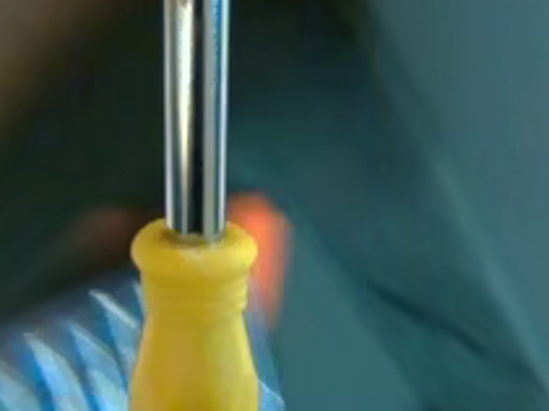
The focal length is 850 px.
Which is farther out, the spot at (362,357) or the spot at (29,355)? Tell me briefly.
The spot at (362,357), I'd say.
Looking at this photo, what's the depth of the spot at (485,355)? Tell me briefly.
I'd say 23.4 centimetres.
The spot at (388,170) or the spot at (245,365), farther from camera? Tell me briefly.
The spot at (388,170) is further.
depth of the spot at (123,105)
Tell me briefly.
It's 21.7 centimetres away.
